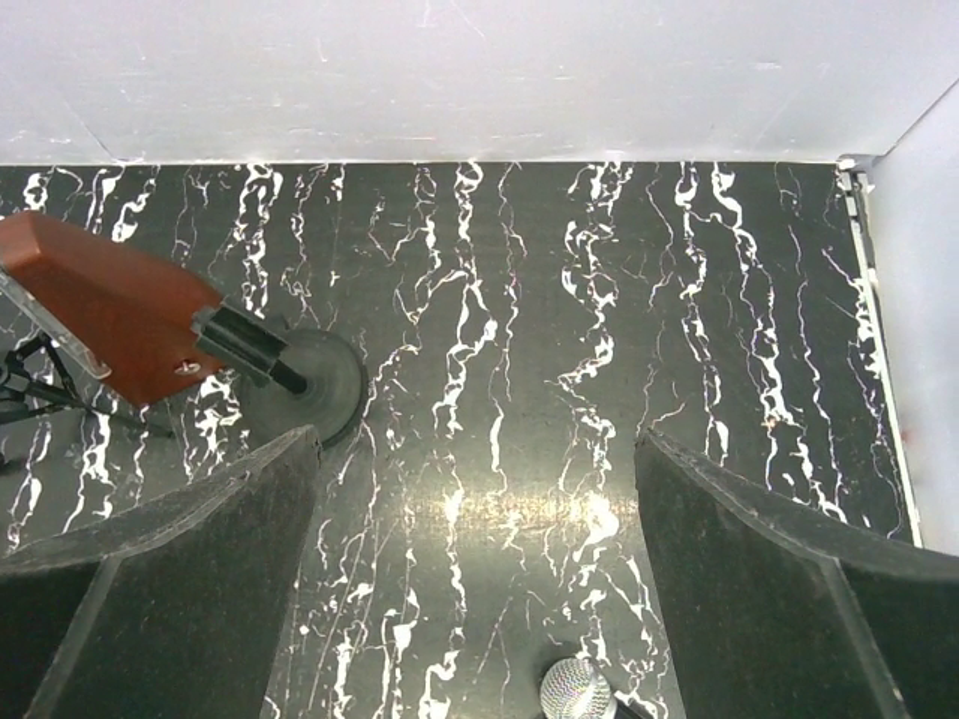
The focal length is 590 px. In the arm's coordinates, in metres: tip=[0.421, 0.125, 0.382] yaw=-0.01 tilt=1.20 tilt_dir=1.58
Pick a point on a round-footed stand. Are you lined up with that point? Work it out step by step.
Round-footed stand: at (331, 405)
Spot straight below the gripper: (495, 532)
Gap right in the picture ≈ -0.142 m
Gap up in the picture ≈ 0.107 m
Picture right, in the arm's axes = (cos(yaw), sin(yaw)) = (cos(-0.01), sin(-0.01)) = (1.000, -0.010)
Picture up, in the arm's axes = (-sin(yaw), cos(yaw)) = (0.010, 1.000)
Move = gap right × picture right + gap up × picture up = -0.142 × (1.000, -0.010) + 0.107 × (0.010, 1.000) = (-0.141, 0.108) m
New position = tip + move = (0.421, 0.125) + (-0.141, 0.108) = (0.280, 0.233) m
Distance to move = √((-0.141)² + 0.108²) = 0.178 m
Lined up (within 0.02 m)? 0.178 ≥ 0.02, so no
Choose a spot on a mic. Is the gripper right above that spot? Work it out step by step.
Mic: at (574, 689)
Spot straight below the gripper: (495, 532)
Gap right in the picture ≈ 0.057 m
Gap up in the picture ≈ -0.111 m
Picture right, in the arm's axes = (cos(yaw), sin(yaw)) = (cos(-0.01), sin(-0.01)) = (1.000, -0.010)
Picture up, in the arm's axes = (-sin(yaw), cos(yaw)) = (0.010, 1.000)
Move = gap right × picture right + gap up × picture up = 0.057 × (1.000, -0.010) + (-0.111) × (0.010, 1.000) = (0.056, -0.112) m
New position = tip + move = (0.421, 0.125) + (0.056, -0.112) = (0.477, 0.013) m
Distance to move = √(0.056² + (-0.112)²) = 0.125 m
Lined up (within 0.02 m)? 0.125 ≥ 0.02, so no
